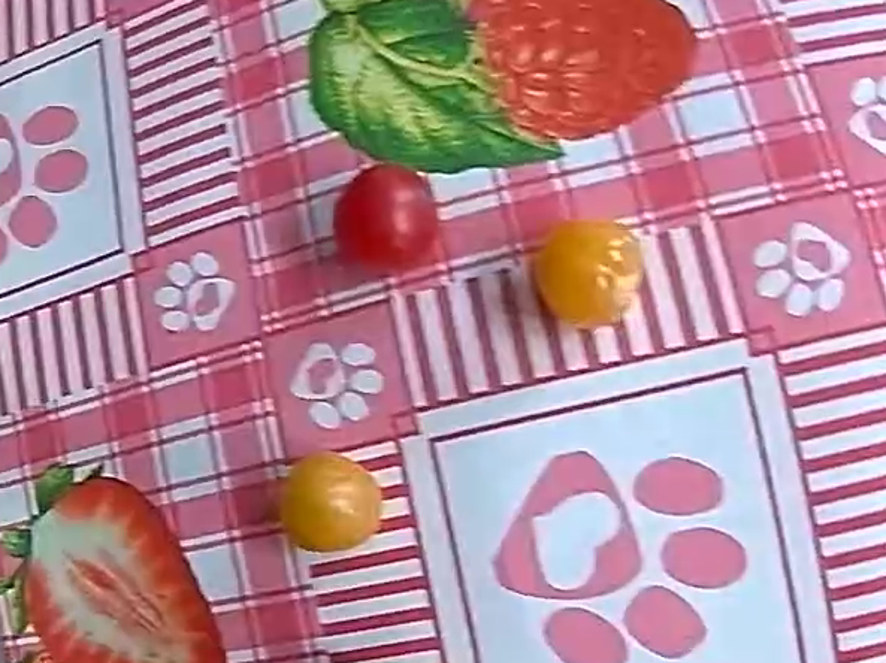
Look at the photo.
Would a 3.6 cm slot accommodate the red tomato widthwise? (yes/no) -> yes
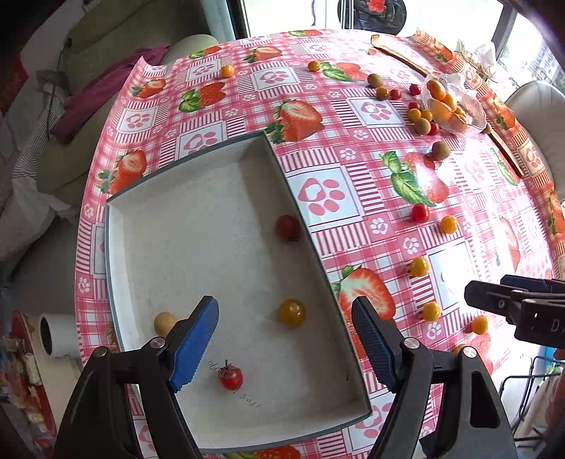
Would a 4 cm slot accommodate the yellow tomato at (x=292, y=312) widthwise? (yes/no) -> yes
